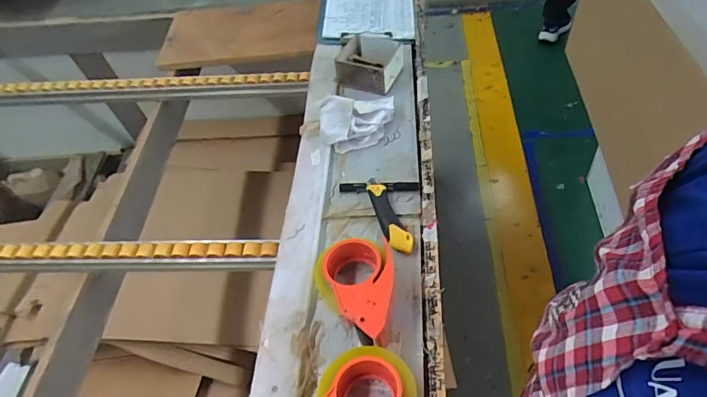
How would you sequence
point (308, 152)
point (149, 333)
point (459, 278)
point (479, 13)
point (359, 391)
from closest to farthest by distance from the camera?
point (359, 391) → point (308, 152) → point (149, 333) → point (459, 278) → point (479, 13)

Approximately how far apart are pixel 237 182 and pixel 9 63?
876 millimetres

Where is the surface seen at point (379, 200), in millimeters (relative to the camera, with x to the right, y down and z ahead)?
(43, 3, 734)

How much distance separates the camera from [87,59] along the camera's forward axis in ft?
5.51

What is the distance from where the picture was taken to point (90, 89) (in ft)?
3.87

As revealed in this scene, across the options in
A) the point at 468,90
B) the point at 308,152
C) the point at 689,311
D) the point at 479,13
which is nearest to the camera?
the point at 689,311

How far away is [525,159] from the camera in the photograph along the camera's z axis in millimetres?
1855

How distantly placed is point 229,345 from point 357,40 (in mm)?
742

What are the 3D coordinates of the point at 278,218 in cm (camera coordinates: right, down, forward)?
(-22.9, 6.3, 142.7)

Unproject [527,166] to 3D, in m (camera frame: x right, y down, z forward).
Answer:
(0.724, -0.134, 1.830)

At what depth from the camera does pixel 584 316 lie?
0.835ft

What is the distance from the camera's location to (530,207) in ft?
5.52

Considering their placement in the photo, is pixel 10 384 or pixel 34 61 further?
pixel 34 61

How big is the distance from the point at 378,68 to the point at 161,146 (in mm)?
722

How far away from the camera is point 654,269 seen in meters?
0.21

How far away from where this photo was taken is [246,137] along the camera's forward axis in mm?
1669

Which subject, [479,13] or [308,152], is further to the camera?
[479,13]

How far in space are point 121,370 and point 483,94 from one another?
1803mm

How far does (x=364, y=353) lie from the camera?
0.54m

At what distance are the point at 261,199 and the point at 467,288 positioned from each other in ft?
2.32

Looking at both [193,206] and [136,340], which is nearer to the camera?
[136,340]

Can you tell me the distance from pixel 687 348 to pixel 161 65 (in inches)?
54.56

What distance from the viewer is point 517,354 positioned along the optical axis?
4.356 feet
